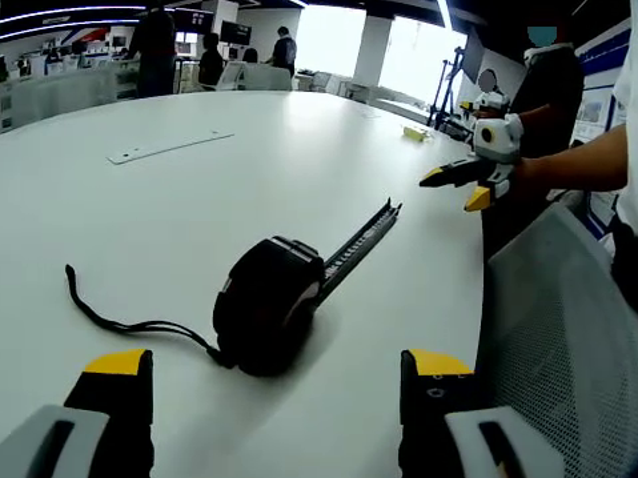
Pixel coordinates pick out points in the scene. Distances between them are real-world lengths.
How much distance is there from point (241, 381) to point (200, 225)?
191 mm

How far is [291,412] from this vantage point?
16.5 cm

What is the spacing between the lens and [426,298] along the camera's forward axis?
29.3 centimetres

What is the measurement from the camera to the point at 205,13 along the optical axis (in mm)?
2563

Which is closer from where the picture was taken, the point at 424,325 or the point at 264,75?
the point at 424,325

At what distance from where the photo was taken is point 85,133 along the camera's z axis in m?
0.464

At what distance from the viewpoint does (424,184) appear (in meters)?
0.425

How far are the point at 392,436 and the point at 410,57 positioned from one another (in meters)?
6.208

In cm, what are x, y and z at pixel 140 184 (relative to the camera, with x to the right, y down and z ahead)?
(-25.5, -7.7, 34.0)

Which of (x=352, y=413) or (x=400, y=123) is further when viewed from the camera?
(x=400, y=123)

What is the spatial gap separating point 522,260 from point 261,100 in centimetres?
111.8

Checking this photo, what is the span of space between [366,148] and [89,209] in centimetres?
68.9

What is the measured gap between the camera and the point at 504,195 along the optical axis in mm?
367

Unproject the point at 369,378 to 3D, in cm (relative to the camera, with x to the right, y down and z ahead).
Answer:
(4.2, 11.0, 20.0)

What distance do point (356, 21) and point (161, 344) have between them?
6751 mm

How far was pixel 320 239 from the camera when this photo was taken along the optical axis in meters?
0.337

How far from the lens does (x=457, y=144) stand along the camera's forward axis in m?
1.447

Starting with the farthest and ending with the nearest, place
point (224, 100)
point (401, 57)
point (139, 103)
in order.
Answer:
point (401, 57), point (224, 100), point (139, 103)

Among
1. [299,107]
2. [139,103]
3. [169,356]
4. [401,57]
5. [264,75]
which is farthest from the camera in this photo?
[401,57]

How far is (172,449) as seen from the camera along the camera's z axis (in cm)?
11.8

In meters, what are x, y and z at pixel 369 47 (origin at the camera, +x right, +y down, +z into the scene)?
(1.202, -4.075, 4.954)

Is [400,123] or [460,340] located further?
[400,123]

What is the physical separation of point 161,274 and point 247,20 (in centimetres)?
801.6
